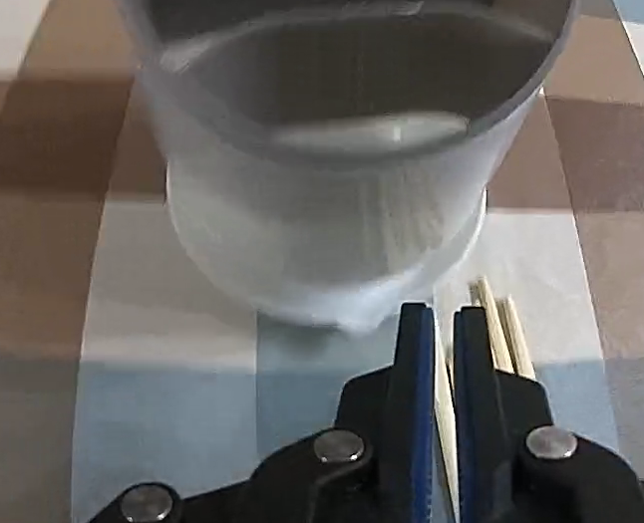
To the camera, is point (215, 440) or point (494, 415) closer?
point (494, 415)

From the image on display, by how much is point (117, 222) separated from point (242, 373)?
0.081 m

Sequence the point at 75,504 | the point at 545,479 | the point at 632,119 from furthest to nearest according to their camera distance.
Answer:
the point at 632,119, the point at 75,504, the point at 545,479

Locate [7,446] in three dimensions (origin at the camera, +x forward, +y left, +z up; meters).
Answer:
(0.203, 0.121, -0.072)

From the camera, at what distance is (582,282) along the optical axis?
0.243 m

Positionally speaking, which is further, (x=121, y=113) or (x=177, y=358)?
(x=121, y=113)

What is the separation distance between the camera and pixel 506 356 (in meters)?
0.223

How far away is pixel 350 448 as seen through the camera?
0.078 meters

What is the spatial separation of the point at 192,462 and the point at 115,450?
0.029 metres

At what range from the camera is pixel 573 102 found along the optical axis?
28.5 centimetres

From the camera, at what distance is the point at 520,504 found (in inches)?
2.77

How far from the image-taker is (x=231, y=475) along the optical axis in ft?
0.677

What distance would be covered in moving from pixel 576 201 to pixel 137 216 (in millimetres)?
192

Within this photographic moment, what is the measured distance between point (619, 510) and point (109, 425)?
7.44 inches

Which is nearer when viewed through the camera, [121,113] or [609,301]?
[609,301]

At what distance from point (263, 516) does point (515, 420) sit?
3.9 centimetres

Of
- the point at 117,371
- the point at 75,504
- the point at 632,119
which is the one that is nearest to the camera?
the point at 75,504

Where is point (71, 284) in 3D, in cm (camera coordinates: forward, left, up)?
(23.2, 10.1, -1.2)

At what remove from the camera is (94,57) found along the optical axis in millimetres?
281

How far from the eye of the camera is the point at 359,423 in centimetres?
9.0

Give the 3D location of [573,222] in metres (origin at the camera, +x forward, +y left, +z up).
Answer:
(0.255, -0.111, 0.016)

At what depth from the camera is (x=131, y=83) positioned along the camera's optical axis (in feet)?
0.901
